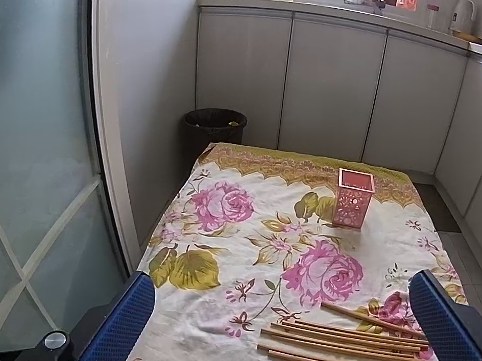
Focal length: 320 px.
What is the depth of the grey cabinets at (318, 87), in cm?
141.9
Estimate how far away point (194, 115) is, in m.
1.279
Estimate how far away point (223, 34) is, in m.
1.216
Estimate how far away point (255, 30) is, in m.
1.204
